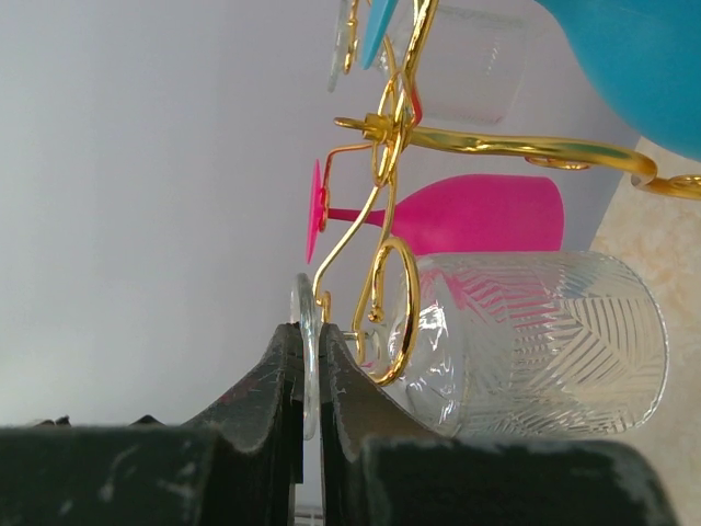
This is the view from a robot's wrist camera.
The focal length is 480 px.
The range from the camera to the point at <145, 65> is 492 mm.
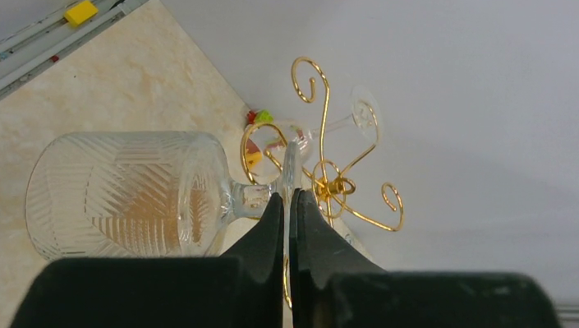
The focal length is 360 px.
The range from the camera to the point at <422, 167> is 751 mm.
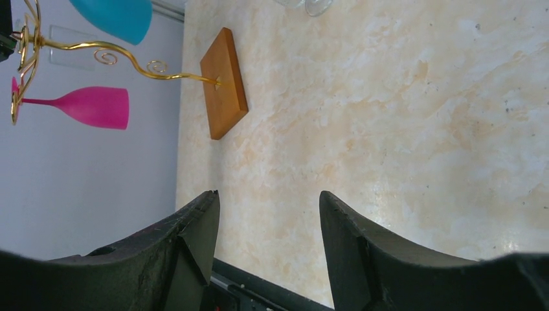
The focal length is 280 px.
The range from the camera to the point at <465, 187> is 251 mm.
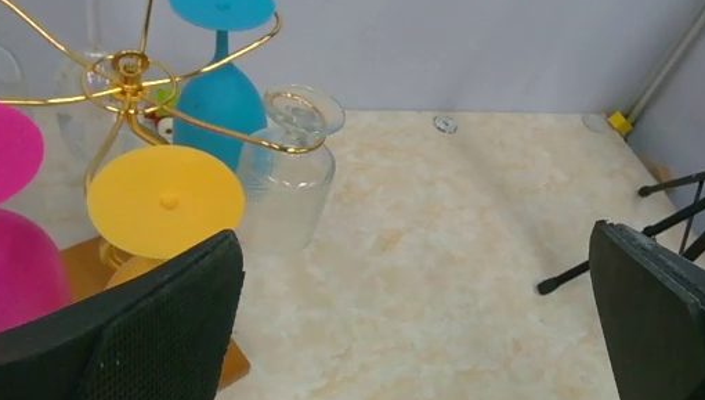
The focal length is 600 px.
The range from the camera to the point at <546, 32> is 920 mm.
